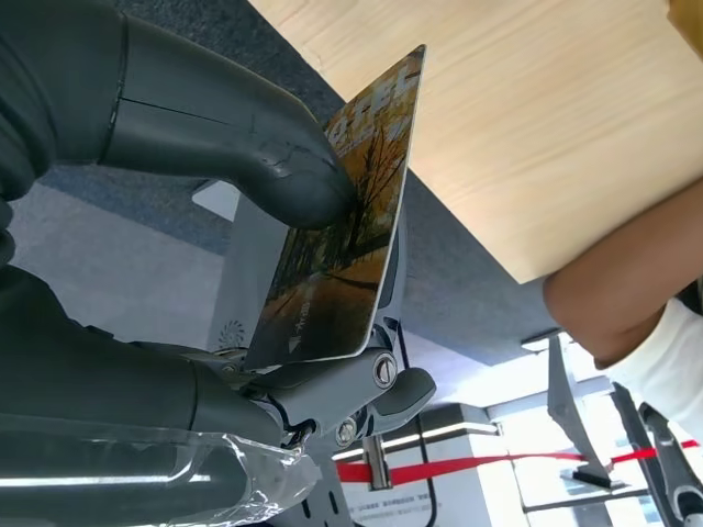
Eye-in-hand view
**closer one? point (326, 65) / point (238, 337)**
Point (326, 65), by the look of it.

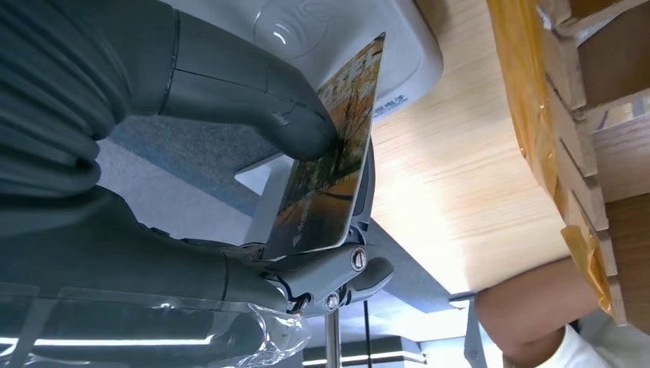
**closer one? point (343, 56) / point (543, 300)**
Point (343, 56), by the look of it.

